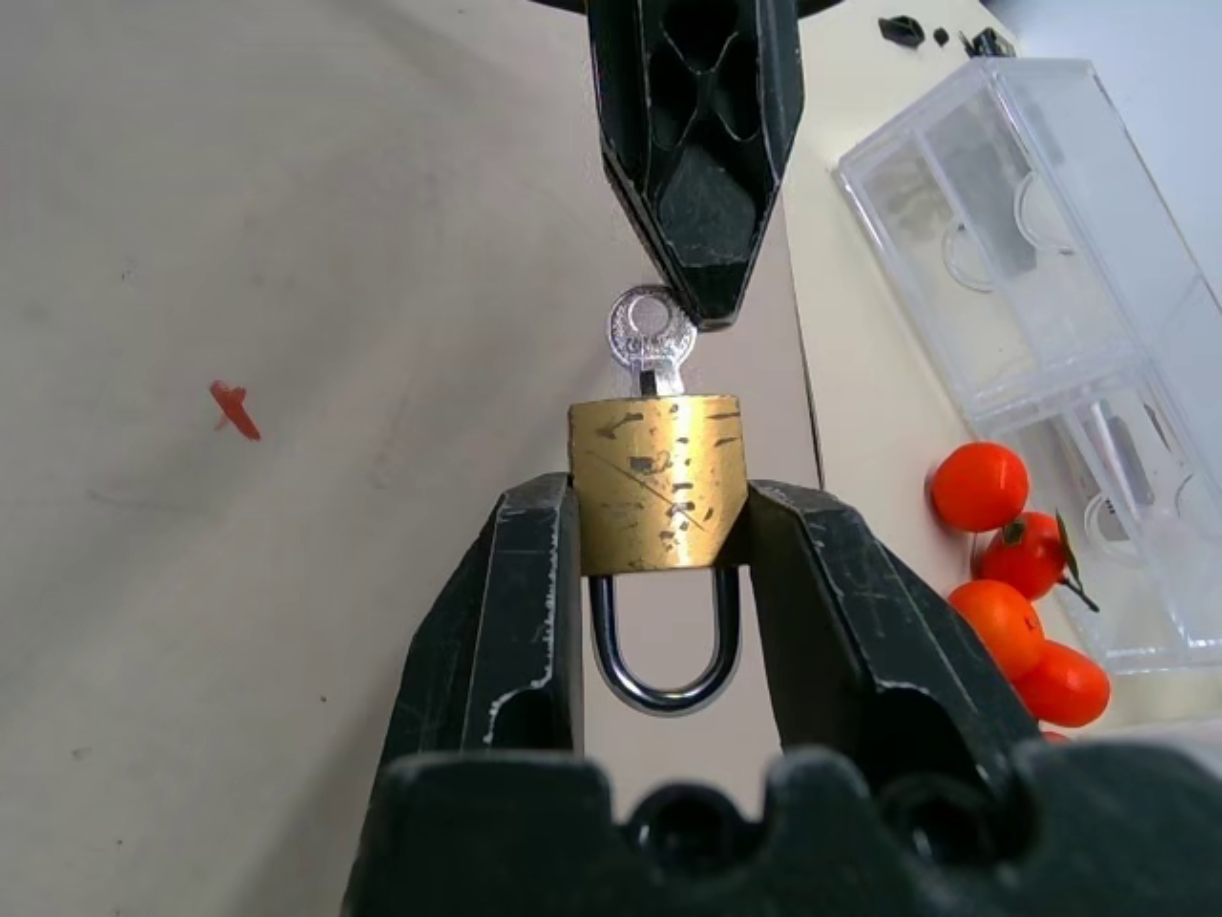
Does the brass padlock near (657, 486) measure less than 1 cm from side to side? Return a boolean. false
